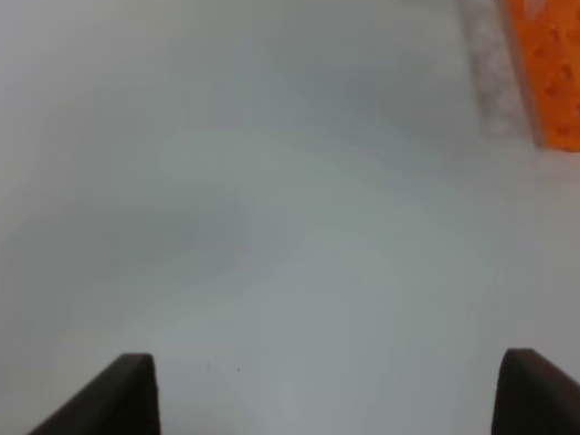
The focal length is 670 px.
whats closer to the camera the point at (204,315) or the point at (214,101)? Weighing the point at (204,315) against the point at (214,101) for camera distance, the nearer is the point at (204,315).
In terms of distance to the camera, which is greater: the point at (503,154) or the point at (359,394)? Looking at the point at (503,154) and the point at (359,394), the one further back is the point at (503,154).
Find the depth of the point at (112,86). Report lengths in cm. By my estimate, the point at (112,86) is 44.5 centimeters from the camera.
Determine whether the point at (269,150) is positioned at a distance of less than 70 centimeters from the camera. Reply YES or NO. YES
